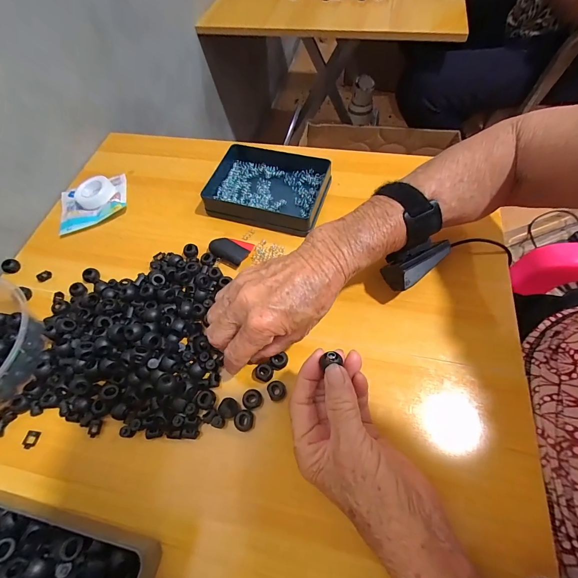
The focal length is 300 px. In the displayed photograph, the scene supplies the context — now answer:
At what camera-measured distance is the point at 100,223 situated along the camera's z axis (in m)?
0.406

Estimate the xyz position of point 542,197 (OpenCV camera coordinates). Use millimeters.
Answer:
(228, -82, 269)

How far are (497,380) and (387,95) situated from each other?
1397mm

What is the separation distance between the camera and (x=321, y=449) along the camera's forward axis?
0.706 feet

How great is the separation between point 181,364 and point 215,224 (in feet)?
0.619

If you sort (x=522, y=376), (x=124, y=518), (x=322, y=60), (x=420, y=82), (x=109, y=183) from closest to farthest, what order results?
(x=124, y=518)
(x=522, y=376)
(x=109, y=183)
(x=420, y=82)
(x=322, y=60)

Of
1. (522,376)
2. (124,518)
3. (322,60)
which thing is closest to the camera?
(124,518)

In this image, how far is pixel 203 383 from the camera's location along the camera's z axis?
28.7 centimetres

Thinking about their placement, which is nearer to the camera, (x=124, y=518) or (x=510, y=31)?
(x=124, y=518)

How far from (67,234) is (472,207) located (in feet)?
1.569

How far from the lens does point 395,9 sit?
2.430 ft

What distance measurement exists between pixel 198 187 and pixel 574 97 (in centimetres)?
93.0

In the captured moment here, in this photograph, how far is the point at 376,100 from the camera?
1323 mm

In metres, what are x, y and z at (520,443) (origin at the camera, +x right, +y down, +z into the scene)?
(0.194, 0.130, 0.251)

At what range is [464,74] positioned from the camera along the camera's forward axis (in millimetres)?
715

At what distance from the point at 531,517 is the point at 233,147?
494mm

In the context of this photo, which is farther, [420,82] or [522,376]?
[420,82]

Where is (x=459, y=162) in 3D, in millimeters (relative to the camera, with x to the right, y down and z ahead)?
(150, -111, 263)

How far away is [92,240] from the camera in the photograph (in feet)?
1.290

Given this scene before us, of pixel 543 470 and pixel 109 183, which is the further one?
pixel 109 183

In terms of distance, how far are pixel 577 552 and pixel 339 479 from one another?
18.9cm

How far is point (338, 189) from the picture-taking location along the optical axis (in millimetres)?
410

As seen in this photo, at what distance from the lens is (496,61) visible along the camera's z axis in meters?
0.698
